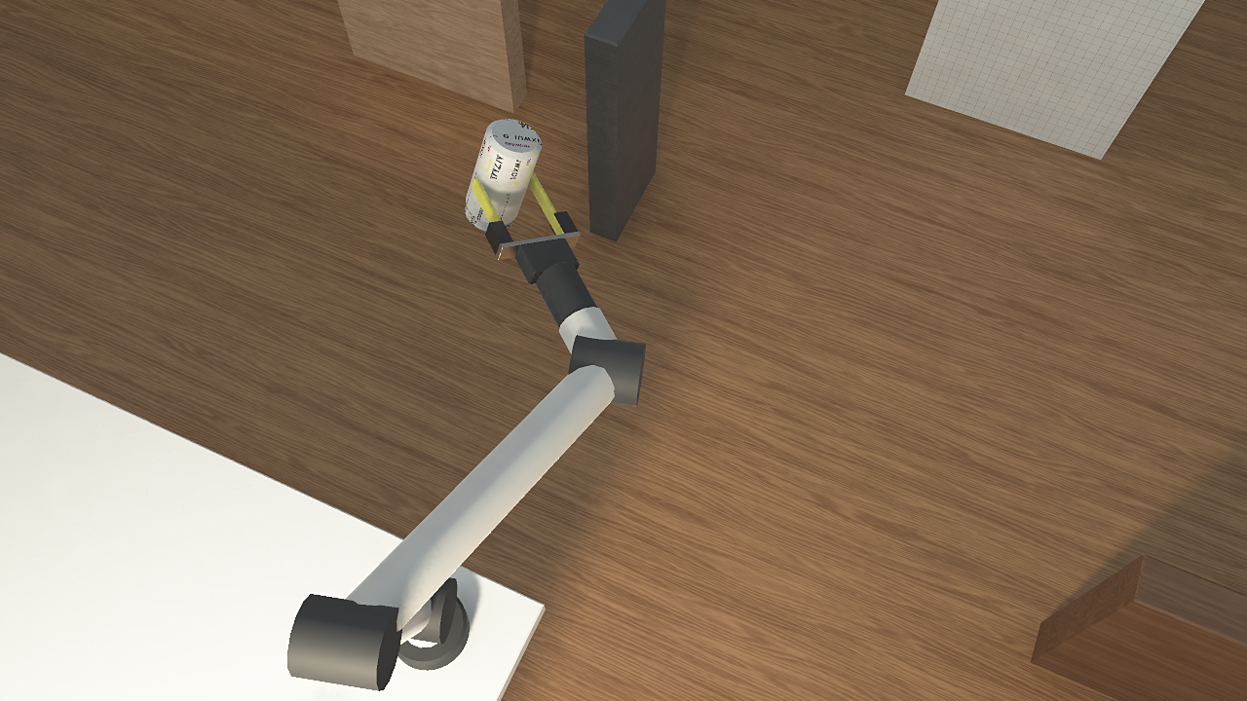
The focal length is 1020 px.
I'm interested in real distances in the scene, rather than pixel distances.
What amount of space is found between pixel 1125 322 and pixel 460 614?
165.5cm

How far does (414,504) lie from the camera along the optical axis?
1.99 meters

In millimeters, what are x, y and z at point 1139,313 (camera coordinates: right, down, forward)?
(1116, -81, 2213)

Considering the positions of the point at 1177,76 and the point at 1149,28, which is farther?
the point at 1177,76

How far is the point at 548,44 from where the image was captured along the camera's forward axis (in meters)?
2.57

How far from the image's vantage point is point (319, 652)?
86.5 cm

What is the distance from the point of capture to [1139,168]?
2403mm

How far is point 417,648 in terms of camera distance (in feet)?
3.91

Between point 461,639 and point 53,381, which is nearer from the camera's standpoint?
point 461,639

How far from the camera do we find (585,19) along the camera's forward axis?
2.62 meters

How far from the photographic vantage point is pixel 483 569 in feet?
6.32

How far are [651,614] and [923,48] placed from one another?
4.694 feet

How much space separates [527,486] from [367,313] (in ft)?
4.14

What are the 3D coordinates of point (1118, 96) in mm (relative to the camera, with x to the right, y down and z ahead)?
(1088, -558, 2248)

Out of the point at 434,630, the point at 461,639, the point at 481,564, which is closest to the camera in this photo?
the point at 434,630

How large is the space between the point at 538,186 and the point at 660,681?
3.222ft

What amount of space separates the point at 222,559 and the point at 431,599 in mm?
342

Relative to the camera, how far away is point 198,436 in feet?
6.72

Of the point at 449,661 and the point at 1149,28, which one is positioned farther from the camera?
the point at 1149,28

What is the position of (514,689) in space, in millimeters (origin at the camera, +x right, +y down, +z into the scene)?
(-193, 604, 1821)

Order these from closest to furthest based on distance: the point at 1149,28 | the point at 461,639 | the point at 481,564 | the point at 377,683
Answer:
the point at 377,683
the point at 461,639
the point at 481,564
the point at 1149,28

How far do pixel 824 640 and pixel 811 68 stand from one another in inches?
55.40

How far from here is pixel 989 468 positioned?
2035 millimetres
